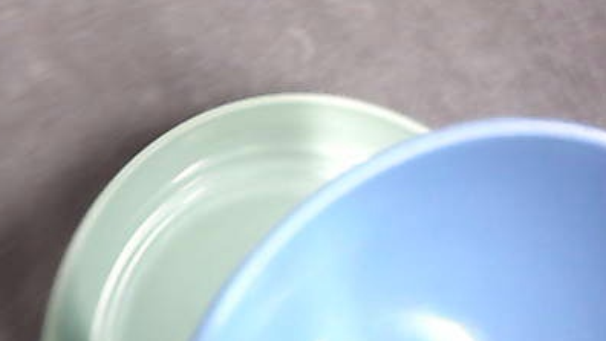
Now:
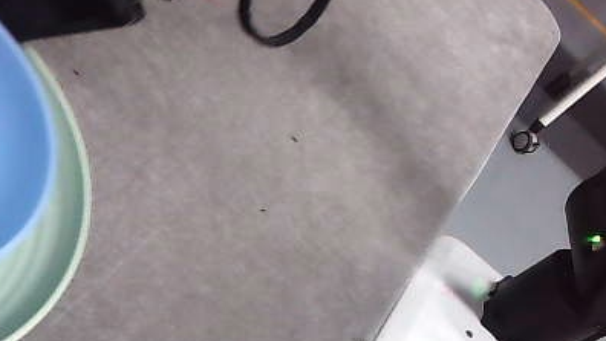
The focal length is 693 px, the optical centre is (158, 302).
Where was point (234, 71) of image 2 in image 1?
out of view
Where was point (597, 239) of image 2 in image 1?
out of view
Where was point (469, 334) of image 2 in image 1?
out of view
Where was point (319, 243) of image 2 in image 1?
out of view
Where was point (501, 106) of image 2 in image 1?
out of view
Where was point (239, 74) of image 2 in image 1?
out of view
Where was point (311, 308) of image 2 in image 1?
out of view
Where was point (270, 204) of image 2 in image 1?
out of view
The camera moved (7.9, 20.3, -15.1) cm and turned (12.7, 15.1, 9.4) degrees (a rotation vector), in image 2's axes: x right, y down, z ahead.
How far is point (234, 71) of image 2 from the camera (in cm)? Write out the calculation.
Match in image 1: out of view, so can't triangulate
Depth by eye ~ 50.7 cm
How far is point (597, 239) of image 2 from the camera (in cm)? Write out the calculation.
Match in image 1: out of view, so can't triangulate
Depth by eye ~ 41.5 cm
